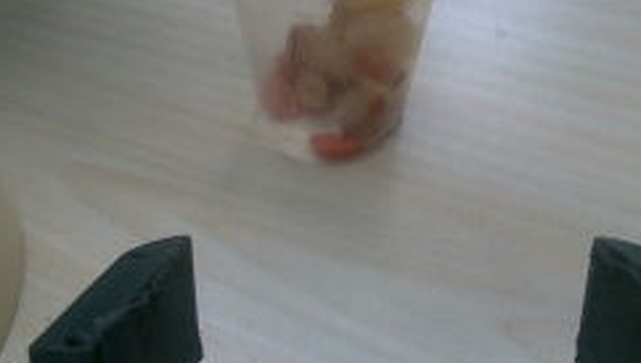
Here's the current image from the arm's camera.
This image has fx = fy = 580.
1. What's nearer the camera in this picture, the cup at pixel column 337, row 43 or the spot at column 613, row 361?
The spot at column 613, row 361 is in front.
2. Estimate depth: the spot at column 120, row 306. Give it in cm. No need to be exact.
Its depth is about 7 cm.
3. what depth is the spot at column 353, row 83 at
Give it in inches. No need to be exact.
About 7 in from the camera.
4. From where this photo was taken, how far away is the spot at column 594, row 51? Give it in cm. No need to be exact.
Roughly 21 cm from the viewpoint.
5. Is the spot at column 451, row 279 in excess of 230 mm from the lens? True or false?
False
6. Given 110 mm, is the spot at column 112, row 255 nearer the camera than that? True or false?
False
